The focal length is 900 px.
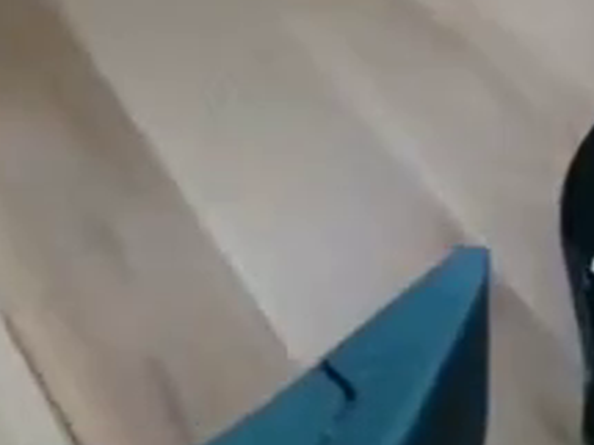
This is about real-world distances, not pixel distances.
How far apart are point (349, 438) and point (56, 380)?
15.1 centimetres

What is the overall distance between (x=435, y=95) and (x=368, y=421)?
15.8 cm

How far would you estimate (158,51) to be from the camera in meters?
0.240

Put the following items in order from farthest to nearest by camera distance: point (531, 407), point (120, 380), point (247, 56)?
point (247, 56) > point (120, 380) > point (531, 407)

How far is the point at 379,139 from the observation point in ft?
0.700

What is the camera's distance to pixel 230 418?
193mm

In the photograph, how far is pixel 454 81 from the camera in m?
0.216

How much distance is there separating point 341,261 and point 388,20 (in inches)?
2.64

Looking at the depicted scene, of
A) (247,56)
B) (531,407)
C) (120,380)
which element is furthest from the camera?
(247,56)

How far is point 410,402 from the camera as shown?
0.225 feet

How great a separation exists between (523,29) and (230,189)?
8.2 cm

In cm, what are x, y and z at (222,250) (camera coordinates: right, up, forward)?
(-1.5, -0.6, 21.0)

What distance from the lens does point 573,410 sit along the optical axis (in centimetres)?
17.6

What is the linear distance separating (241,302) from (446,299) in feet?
0.387

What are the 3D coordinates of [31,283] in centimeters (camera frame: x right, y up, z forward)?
(-5.6, -1.2, 21.7)

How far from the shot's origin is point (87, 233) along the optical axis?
22.0 cm

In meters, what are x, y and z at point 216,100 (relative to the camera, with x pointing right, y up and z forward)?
(-0.018, 0.030, 0.229)

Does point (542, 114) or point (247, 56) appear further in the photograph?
point (247, 56)

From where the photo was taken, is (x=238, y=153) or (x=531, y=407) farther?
(x=238, y=153)

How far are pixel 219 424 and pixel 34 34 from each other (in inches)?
4.68

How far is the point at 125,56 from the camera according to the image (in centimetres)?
24.1

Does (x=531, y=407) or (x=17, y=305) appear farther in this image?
(x=17, y=305)

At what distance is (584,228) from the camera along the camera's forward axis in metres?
0.152
